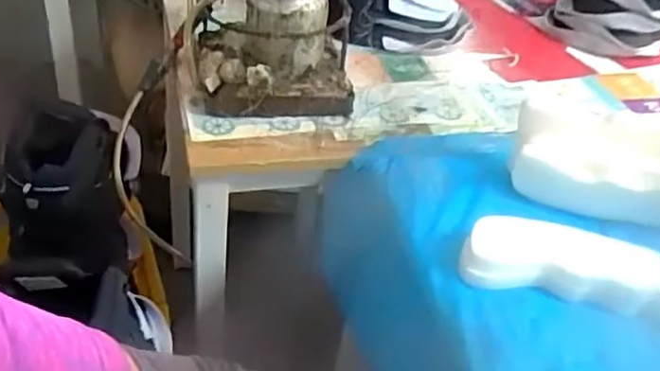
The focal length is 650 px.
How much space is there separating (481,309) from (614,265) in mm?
155

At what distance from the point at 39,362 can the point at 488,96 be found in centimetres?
79.0

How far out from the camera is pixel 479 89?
0.980 meters

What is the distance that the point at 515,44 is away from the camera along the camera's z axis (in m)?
1.177

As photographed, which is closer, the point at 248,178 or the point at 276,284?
the point at 248,178

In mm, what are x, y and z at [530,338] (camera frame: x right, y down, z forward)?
(191, 145, 620)

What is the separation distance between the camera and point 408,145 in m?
0.850

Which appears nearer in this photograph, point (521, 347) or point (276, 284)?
point (521, 347)

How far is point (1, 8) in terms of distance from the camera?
6.125ft

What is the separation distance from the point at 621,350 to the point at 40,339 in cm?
52.0

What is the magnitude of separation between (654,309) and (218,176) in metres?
0.499

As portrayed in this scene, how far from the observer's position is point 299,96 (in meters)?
0.837

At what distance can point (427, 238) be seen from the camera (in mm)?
731

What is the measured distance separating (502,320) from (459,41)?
1.849 ft

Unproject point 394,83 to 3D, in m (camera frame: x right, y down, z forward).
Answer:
(0.095, -0.151, 0.960)

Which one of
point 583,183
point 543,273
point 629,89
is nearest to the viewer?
point 543,273

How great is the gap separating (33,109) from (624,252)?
2.520 ft

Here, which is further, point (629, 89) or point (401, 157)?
point (629, 89)

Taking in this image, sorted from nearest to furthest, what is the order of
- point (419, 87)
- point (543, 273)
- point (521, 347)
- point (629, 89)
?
point (521, 347) → point (543, 273) → point (419, 87) → point (629, 89)

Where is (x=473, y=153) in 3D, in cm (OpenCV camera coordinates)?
(18.8, -4.2, 84.9)

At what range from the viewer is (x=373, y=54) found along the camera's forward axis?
101.7cm

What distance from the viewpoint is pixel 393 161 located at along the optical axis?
32.20 inches

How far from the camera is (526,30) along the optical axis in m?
1.204
